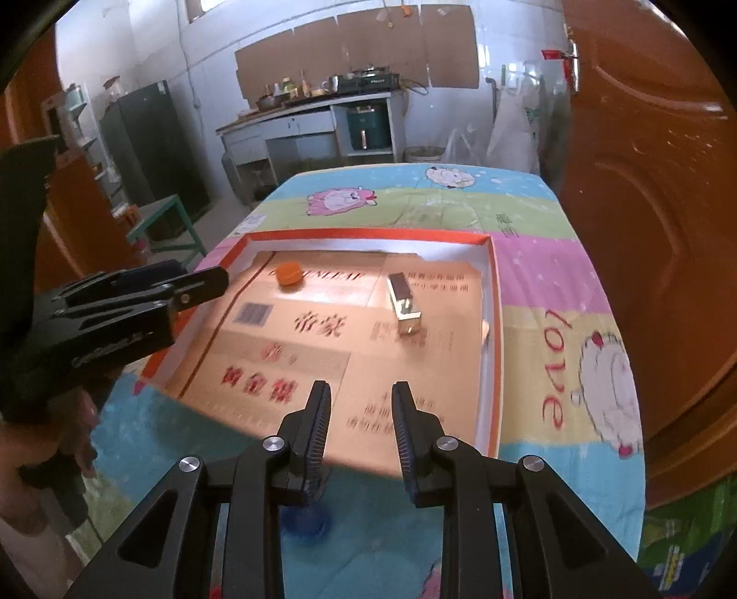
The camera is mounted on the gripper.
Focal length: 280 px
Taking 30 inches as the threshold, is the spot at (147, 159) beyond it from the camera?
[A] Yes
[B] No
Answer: [A] Yes
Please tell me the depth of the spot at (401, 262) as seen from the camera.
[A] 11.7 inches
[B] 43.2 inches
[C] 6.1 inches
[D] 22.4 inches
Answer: [A] 11.7 inches
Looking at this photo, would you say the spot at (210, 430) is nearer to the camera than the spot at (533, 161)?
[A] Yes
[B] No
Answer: [A] Yes
